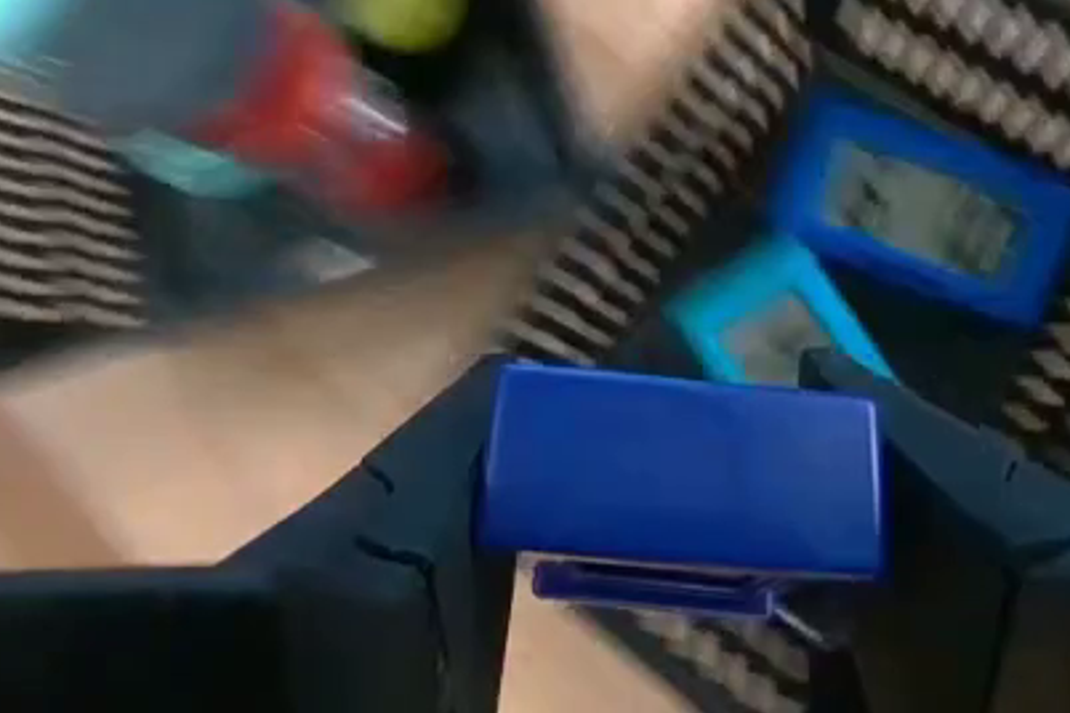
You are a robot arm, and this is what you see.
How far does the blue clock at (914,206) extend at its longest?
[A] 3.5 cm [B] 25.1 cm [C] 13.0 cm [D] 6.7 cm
D
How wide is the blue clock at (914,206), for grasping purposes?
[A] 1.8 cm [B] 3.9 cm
B
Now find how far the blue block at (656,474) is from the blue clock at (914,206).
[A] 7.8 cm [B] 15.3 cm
B
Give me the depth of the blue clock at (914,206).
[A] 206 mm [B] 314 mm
A
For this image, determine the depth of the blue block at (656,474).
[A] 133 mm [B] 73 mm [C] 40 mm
B
